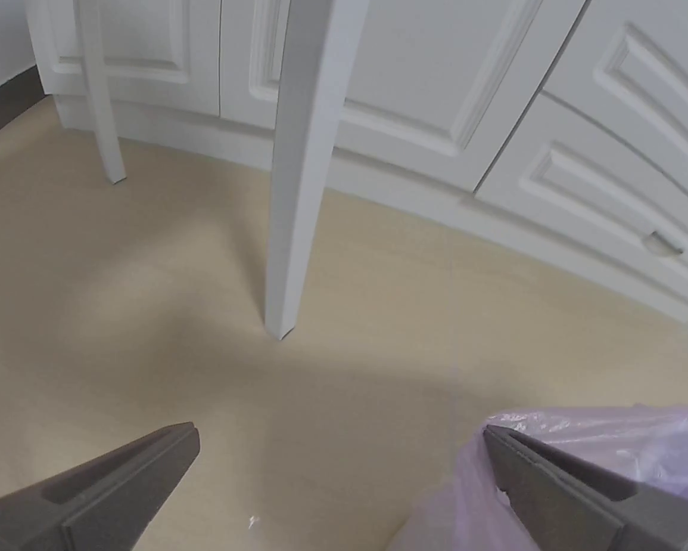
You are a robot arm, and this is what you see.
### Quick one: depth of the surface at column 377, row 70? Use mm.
The surface at column 377, row 70 sits about 337 mm away.

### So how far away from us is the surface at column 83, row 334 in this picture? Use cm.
Depth: 27.4 cm.

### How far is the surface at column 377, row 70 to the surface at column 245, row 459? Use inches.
Approximately 17.7 in.

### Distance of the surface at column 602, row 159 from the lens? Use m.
Depth: 0.348 m.

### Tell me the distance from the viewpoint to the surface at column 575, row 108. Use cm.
Roughly 30.9 cm.

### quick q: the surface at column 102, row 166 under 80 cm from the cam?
Yes

